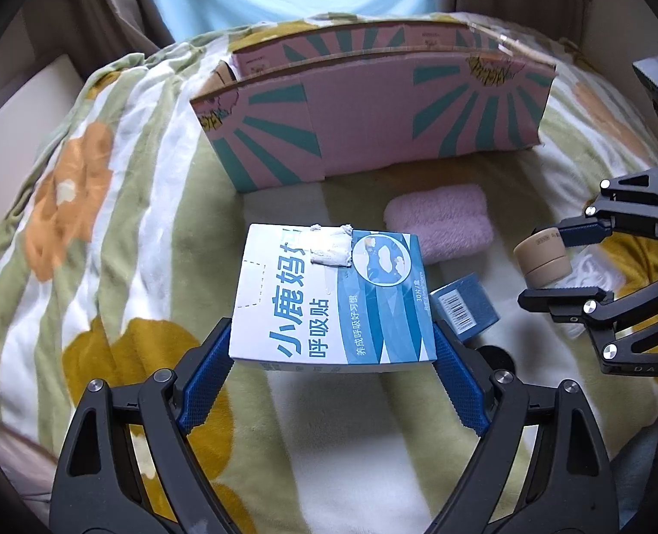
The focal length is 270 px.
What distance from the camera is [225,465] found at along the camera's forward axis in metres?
0.12

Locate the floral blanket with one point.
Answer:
[97, 204]

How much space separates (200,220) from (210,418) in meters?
0.16

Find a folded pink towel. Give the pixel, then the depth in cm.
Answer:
(439,221), 15.6 cm

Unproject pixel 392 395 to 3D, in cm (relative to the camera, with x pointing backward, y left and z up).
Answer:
(-13.6, -3.6, -7.5)

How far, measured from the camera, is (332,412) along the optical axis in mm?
136

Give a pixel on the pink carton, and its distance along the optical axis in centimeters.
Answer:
(377, 113), 16.0 centimeters

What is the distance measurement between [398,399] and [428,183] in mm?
158

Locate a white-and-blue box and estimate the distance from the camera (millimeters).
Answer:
(330, 294), 106 millimeters

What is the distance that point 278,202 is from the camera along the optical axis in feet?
0.67

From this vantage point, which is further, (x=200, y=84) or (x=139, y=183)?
(x=200, y=84)

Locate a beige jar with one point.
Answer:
(543, 260)

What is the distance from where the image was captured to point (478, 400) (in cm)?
6.4

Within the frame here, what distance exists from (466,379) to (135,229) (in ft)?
0.95

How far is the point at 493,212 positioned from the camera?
0.565 feet

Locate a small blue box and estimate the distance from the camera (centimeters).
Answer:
(463, 307), 13.0 centimeters

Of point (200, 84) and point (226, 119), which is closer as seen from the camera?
point (226, 119)

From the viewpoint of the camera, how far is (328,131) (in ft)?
0.56

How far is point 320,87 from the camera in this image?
140 mm

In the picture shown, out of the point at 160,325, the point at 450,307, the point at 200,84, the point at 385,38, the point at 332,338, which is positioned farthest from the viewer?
the point at 200,84

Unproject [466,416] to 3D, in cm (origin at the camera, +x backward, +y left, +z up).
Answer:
(-7.0, -4.6, -5.1)

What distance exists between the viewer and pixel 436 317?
0.437 feet

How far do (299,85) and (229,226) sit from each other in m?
0.12
